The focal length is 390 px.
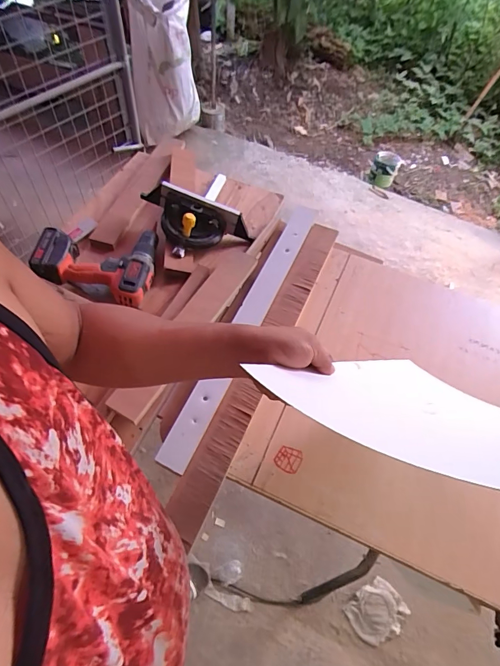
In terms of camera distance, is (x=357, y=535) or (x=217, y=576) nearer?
(x=357, y=535)

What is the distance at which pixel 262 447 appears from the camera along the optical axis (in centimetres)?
65.2

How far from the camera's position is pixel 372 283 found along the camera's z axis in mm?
865

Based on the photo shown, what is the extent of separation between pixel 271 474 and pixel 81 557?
42.3 centimetres

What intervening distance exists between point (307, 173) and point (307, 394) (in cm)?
220.3

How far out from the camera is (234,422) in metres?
0.65

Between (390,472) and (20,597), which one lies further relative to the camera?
(390,472)

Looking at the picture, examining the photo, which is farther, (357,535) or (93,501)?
(357,535)

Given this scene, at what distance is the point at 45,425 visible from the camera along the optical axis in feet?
0.79

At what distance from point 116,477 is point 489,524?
0.58m

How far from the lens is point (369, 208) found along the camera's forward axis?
2.31 metres

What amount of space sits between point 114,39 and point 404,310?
1263 millimetres

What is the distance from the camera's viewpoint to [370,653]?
3.869 feet

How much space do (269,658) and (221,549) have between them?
0.33 metres

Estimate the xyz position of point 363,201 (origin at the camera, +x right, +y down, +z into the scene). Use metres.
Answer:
(0.657, -0.764, 2.343)

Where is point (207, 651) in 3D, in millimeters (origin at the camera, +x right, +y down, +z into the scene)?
(-125, 941, 1115)

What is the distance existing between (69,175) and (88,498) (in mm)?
1489

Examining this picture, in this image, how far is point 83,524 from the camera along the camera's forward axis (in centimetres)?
25.0

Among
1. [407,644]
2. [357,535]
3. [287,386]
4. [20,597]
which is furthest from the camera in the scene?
[407,644]

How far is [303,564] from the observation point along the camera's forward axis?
129.3cm

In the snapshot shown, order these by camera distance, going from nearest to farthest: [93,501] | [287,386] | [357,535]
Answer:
1. [93,501]
2. [287,386]
3. [357,535]

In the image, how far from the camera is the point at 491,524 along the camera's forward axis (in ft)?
1.96

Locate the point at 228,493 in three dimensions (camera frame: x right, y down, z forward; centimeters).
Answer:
(-8.0, 58.0, 138.5)
